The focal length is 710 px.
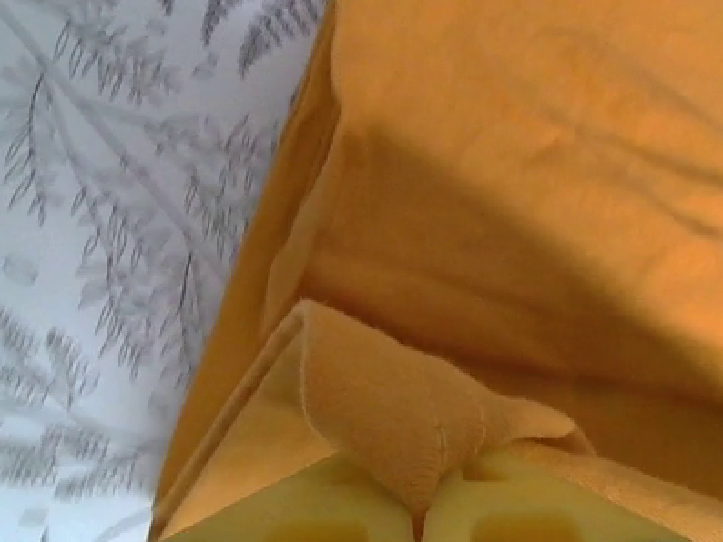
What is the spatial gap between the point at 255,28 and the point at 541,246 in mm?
104

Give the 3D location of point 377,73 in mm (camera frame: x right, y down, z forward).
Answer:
(5, -57, 200)

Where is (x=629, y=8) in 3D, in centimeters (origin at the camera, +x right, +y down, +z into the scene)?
(9.0, -8.8, 22.6)

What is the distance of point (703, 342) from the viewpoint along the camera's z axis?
0.724ft

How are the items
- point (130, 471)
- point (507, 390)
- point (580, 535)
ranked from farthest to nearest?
1. point (507, 390)
2. point (130, 471)
3. point (580, 535)

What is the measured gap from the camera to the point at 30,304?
177 mm

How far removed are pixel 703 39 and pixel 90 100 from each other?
0.198 metres

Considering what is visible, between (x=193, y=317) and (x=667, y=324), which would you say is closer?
(x=193, y=317)

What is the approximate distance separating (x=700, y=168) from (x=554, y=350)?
0.264 ft

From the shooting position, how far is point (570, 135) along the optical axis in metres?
0.215

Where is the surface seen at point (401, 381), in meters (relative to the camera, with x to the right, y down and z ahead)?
(0.005, 0.014, 0.090)

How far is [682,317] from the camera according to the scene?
21.9 cm

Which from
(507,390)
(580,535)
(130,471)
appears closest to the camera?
(580,535)

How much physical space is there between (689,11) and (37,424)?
0.772ft

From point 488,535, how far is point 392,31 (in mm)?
163

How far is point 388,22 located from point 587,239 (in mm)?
88

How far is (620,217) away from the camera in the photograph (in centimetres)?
21.6

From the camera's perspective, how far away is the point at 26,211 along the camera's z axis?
0.584 ft

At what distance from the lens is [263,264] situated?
0.191m

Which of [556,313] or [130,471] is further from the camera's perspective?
[556,313]

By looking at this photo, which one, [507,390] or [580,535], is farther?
[507,390]

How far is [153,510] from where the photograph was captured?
18.1 centimetres

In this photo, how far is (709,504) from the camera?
0.543 ft
